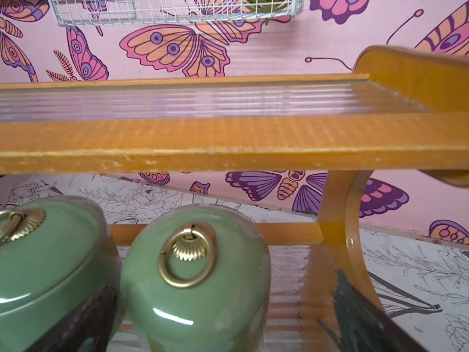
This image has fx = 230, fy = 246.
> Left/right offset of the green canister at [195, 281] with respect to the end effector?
left: 1.2 cm
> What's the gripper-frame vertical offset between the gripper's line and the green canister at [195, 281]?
up: 0.8 cm
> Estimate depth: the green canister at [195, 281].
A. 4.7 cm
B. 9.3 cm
B
